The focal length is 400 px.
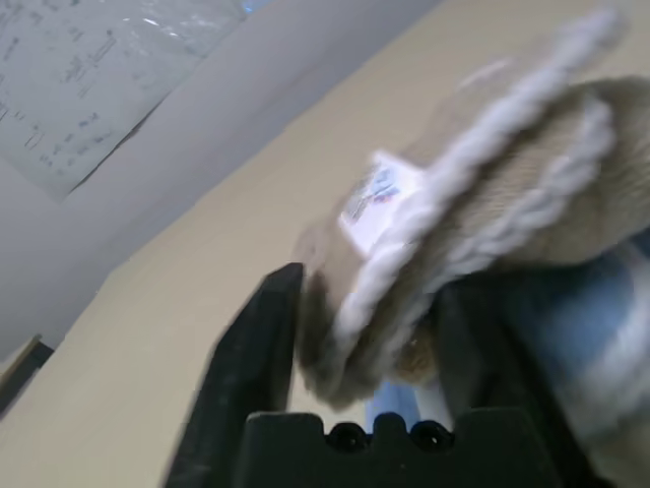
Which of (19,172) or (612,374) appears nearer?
(612,374)

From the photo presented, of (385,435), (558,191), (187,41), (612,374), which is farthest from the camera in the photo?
(187,41)

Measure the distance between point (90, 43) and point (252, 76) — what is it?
1.402 ft

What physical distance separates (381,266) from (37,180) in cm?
146.9

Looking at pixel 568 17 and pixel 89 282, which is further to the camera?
pixel 89 282

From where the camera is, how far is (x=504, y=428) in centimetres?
6.3

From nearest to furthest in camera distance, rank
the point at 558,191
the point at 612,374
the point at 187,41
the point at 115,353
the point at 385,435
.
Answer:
the point at 385,435 < the point at 558,191 < the point at 612,374 < the point at 115,353 < the point at 187,41

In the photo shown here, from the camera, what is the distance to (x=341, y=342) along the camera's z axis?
0.10 m

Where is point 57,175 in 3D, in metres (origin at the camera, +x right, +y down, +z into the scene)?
(-0.817, -0.213, 1.241)

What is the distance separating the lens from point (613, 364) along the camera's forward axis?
126mm

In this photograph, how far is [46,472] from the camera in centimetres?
46.7

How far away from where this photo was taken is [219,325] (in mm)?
454

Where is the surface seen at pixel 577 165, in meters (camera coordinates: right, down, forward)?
(0.060, -0.018, 0.091)

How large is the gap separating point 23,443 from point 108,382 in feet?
0.65

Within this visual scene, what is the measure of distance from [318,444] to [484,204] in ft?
0.23

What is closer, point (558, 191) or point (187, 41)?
point (558, 191)

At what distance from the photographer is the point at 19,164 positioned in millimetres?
1212

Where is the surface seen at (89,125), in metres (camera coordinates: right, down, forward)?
(-0.671, -0.347, 1.164)

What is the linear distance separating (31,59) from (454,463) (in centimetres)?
137.5

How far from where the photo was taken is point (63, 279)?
1.47m

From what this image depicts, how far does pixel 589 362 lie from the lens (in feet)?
0.41

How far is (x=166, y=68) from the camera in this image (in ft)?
3.59

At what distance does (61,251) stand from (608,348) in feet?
5.32
